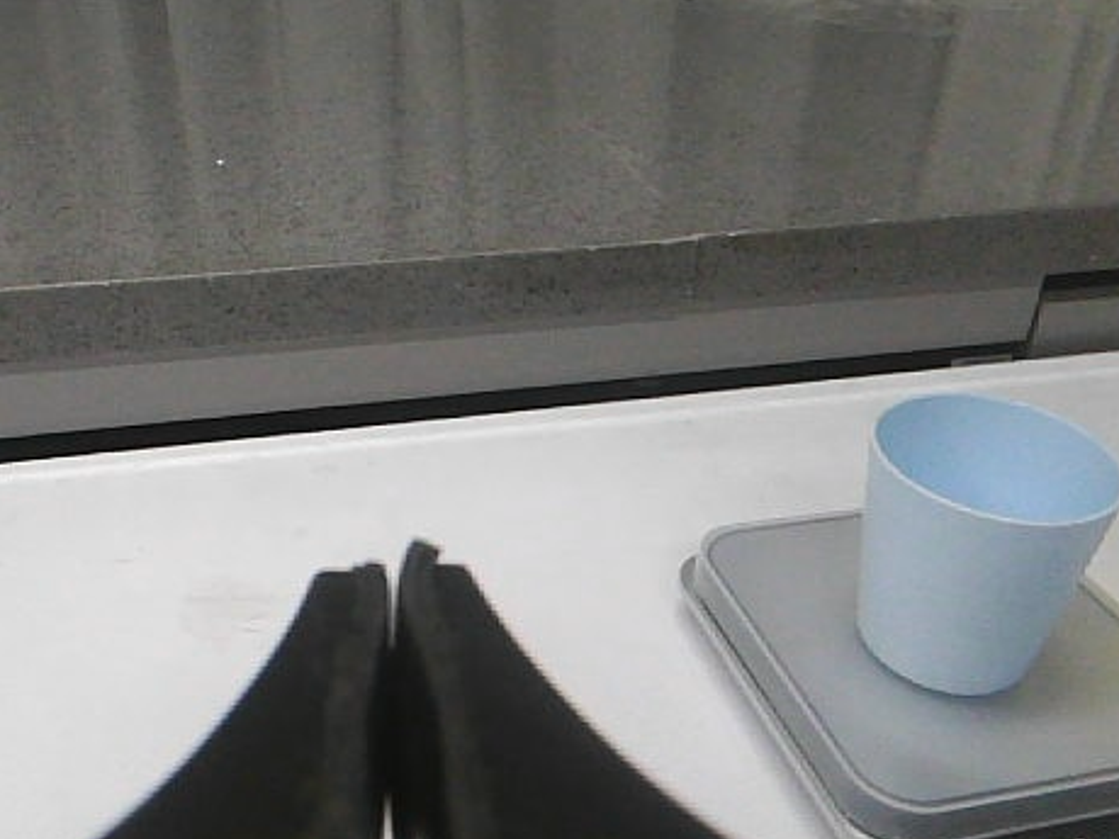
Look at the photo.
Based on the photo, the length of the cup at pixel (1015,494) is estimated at 10 centimeters.
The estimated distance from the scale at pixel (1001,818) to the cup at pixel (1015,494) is 11 centimeters.
